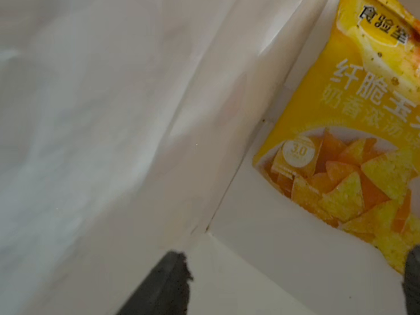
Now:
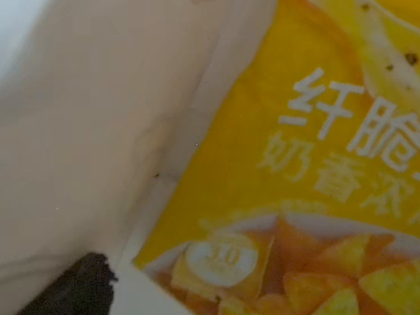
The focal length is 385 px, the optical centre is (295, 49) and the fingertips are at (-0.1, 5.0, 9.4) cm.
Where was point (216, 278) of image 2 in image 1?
[295, 162]
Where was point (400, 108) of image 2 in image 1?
[376, 75]
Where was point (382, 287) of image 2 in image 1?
[371, 169]
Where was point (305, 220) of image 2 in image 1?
[337, 131]
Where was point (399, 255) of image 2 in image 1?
[378, 151]
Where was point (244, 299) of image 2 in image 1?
[306, 177]
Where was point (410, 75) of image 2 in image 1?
[379, 61]
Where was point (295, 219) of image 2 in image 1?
[332, 130]
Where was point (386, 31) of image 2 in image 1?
[370, 44]
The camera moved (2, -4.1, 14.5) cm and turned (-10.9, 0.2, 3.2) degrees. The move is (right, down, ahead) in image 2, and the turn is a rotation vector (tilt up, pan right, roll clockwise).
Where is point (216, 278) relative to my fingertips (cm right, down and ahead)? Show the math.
Match in image 1: (295, 162)
Lens distortion: small
With the camera's turn undone = (295, 162) rotated by (10.9, -0.2, -3.2) degrees = (298, 86)
Disparity in y = 86 - 278 = -192 px
Pixels from centre = 86 - 49 = 37 px
Depth = (focal length * move down - pixels from centre * move ahead) / disparity = (385 * (-4.1) - 37 * 14.5) / (-192) = (-1578.5 - 536.5) / (-192) = -2115 / (-192) = 11.0 cm
Right of the camera ~ -2.2 cm
Down from the camera ~ 6.1 cm
From the fingertips = (right, down, depth) - fingertips = (-2.2, 6.1, 11.0) - (-0.1, 5.0, 9.4) = (-2.1, 1.1, 1.6) cm
Between the fingers? maybe
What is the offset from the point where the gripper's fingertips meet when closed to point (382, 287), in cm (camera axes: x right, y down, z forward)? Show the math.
Match in image 1: (371, 169)
Lens distortion: small
With the camera's turn undone = (371, 169) rotated by (10.9, -0.2, -3.2) degrees = (371, 88)
Disparity in y = 88 - 287 = -199 px
Pixels from centre = 88 - 49 = 39 px
Depth = (focal length * move down - pixels from centre * move ahead) / disparity = (385 * (-4.1) - 39 * 14.5) / (-199) = (-1578.5 - 565.5) / (-199) = -2144 / (-199) = 10.8 cm
Right of the camera ~ 2.5 cm
Down from the camera ~ 6.3 cm
From the fingertips = (right, down, depth) - fingertips = (2.5, 6.3, 10.8) - (-0.1, 5.0, 9.4) = (2.6, 1.3, 1.4) cm
Between the fingers? maybe
